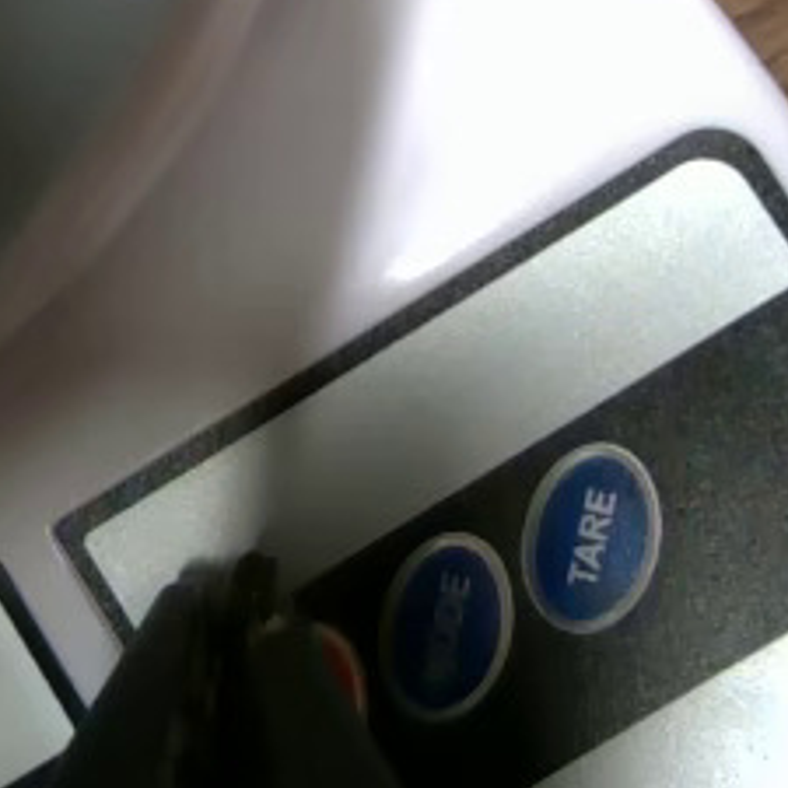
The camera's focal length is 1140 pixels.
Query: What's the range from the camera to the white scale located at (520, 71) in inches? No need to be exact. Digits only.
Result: 4
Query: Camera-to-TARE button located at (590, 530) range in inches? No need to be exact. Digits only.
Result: 4
